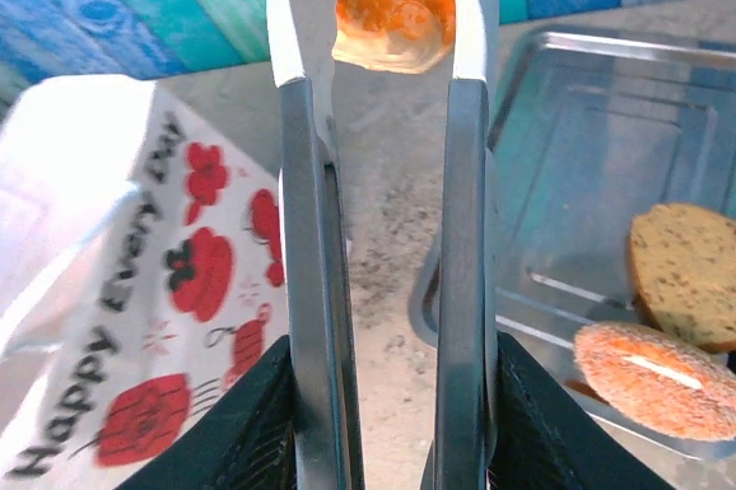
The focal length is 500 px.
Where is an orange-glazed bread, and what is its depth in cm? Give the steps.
Position in the image: (655, 377)
Edges: (644, 425), (683, 342)
Apparent span = √((683 - 644)² + (425 - 342)²) = 92 px
True span ≈ 6.0 cm
Distance = focal length · true span / apparent span = 500 · 6.0 / 92 = 32.6 cm
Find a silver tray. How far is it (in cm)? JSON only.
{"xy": [614, 122], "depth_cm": 46.5}
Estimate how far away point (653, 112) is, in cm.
45.7
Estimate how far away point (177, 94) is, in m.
0.68
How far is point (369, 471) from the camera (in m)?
0.40
